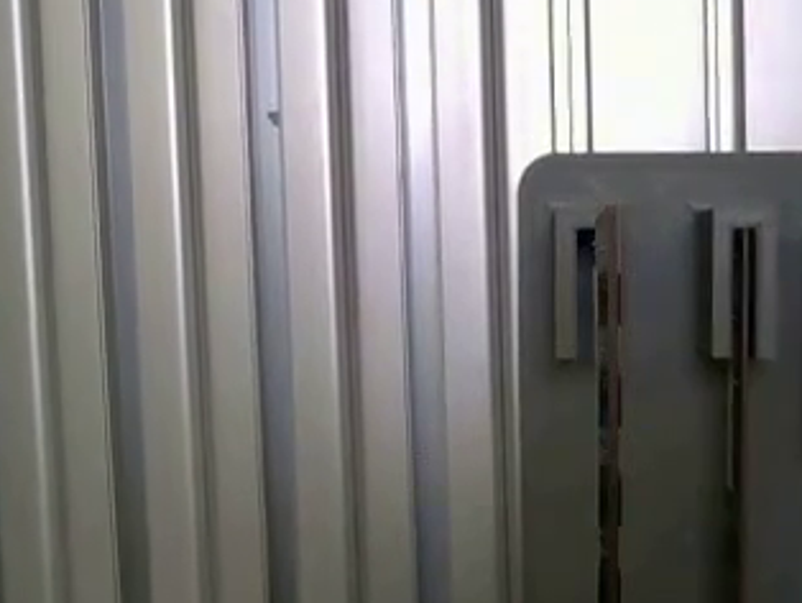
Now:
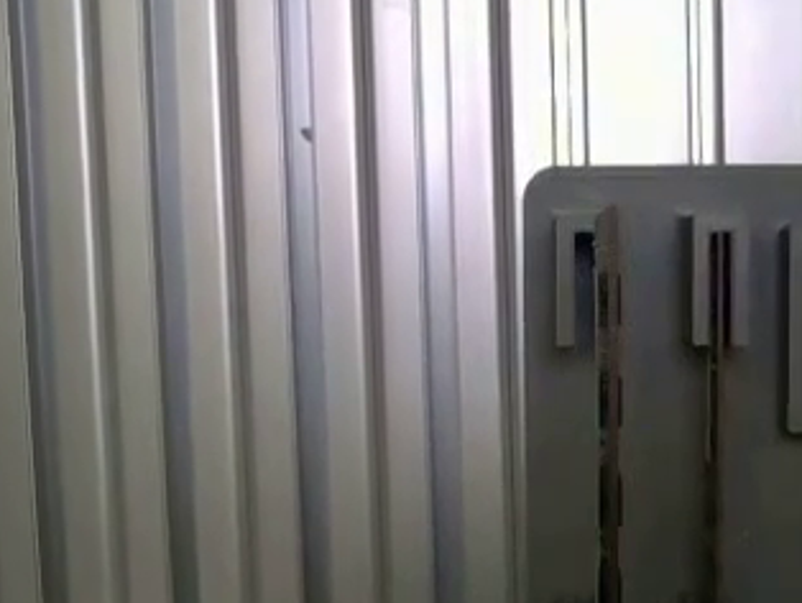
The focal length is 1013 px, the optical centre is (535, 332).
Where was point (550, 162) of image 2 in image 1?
[548, 148]
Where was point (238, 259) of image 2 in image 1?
[196, 258]
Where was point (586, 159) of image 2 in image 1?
[589, 145]
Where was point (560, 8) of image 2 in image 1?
out of view
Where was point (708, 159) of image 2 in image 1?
[727, 146]
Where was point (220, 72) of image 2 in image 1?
[176, 47]
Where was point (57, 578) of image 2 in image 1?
out of view
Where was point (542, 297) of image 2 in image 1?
[539, 302]
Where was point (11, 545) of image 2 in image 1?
out of view
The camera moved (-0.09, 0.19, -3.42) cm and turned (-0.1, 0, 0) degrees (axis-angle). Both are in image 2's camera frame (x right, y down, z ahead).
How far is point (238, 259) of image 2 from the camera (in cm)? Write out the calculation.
Match in image 1: (196, 258)
Lens distortion: small
Without the rotation = (196, 258) rotated by (0.1, 0, 0) degrees = (196, 256)
Disparity in x = 196 − 238 = -42 px
Pixels from centre = 196 − 535 = -339 px
Depth = (focal length × move right − pixels from centre × move ahead) / disparity = (1013 × (-0.09) − (-339) × (-3.42)) / (-42) = (-91.17 − 1159.38) / (-42) = -1250.55 / (-42) = 29.8 cm
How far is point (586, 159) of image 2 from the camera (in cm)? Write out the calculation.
Match in image 1: (589, 145)
Lens distortion: small
Without the rotation = (589, 145) rotated by (0.1, 0, 0) degrees = (589, 143)
Disparity in y = 143 − 159 = -16 px
Pixels from centre = 143 − 332 = -189 px
Depth = (focal length × move down − pixels from centre × move ahead) / disparity = (1013 × 0.19 − (-189) × (-3.42)) / (-16) = (192.47 − 646.38) / (-16) = -453.91 / (-16) = 28.4 cm
